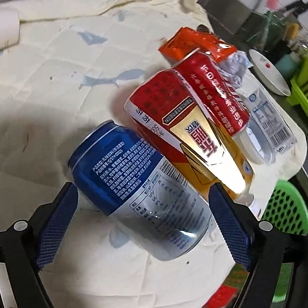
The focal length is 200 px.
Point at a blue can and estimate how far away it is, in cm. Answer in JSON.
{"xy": [142, 192], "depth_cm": 12.5}
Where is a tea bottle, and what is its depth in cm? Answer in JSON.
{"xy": [193, 144], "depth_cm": 16.9}
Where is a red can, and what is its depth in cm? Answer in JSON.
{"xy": [219, 95], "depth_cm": 20.5}
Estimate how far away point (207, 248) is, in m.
0.181
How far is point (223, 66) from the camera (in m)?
0.268
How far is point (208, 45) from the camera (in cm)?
26.6
